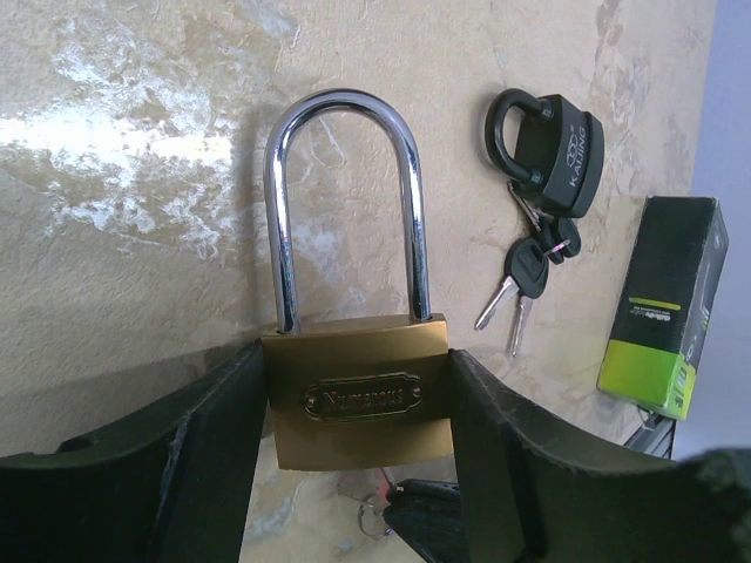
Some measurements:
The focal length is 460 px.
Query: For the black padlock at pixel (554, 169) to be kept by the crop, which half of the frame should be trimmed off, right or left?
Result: Left.
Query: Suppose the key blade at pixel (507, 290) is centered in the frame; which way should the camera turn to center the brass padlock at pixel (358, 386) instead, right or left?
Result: Left.
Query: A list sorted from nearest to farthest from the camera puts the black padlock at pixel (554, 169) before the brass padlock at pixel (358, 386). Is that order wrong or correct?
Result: Wrong.
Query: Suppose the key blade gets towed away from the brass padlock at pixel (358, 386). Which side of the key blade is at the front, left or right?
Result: Right.
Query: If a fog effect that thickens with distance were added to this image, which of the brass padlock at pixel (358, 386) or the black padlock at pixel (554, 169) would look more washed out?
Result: The black padlock.
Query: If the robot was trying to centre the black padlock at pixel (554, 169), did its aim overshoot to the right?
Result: No.
